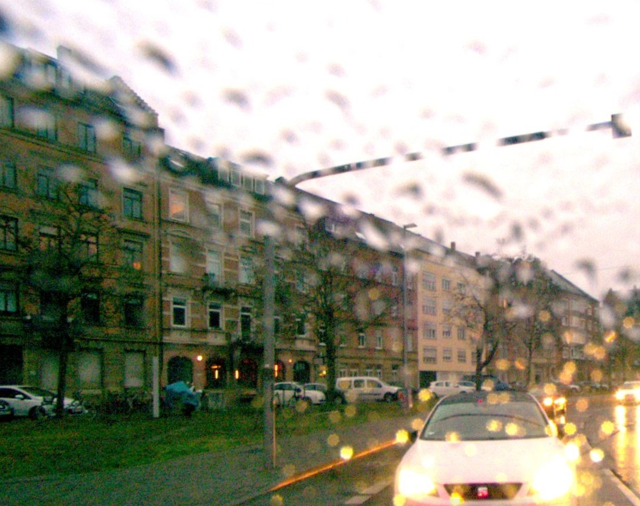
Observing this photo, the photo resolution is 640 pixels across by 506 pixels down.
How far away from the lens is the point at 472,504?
13.6ft

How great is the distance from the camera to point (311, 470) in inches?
404

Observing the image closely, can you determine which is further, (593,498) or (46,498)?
(46,498)

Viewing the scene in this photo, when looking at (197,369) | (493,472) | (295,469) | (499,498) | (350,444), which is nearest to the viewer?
(499,498)

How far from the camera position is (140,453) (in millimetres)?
13372

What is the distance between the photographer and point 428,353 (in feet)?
189

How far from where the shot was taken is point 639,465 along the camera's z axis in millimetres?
8336

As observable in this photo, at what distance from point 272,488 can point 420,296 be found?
1996 inches

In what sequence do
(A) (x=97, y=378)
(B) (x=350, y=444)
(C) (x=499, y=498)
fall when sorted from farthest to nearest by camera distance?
(A) (x=97, y=378) → (B) (x=350, y=444) → (C) (x=499, y=498)

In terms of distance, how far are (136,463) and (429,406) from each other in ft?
68.4

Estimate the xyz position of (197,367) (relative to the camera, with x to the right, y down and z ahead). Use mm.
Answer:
(-8153, 8224, 40935)

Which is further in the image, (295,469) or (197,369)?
(197,369)

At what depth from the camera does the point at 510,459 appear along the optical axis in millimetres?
4674

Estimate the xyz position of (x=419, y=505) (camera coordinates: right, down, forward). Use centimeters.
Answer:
(84, 221, 442)

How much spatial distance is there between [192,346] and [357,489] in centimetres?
3386

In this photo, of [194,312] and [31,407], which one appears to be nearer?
[31,407]

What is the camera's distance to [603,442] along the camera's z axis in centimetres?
1214

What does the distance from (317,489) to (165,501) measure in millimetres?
2212

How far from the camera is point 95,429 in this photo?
64.7 feet

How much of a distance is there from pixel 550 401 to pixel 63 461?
19397 mm

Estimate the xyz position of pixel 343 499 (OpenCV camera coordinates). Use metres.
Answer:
(0.30, 3.61, 7.64)

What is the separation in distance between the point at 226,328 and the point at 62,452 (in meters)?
29.1

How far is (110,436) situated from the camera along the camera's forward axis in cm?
1730
